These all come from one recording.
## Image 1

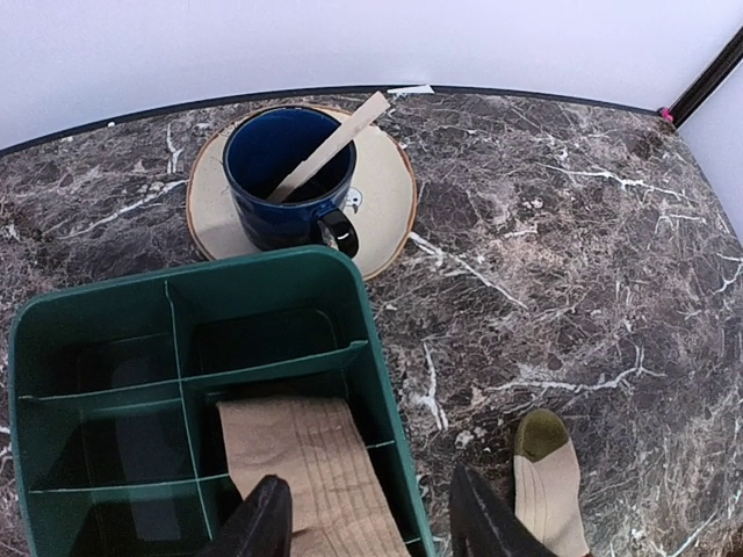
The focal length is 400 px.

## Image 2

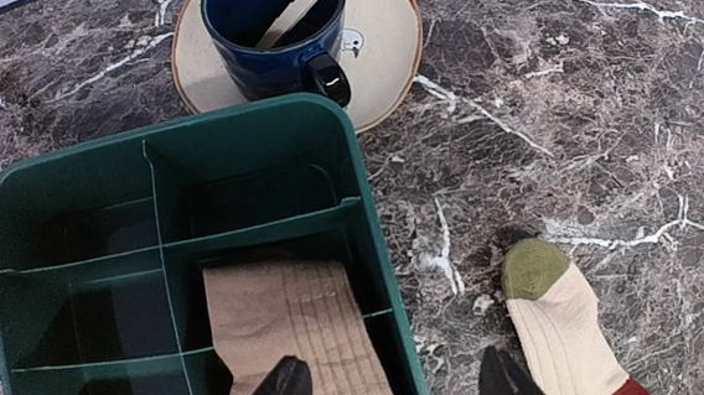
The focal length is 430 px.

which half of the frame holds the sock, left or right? right
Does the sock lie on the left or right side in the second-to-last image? right
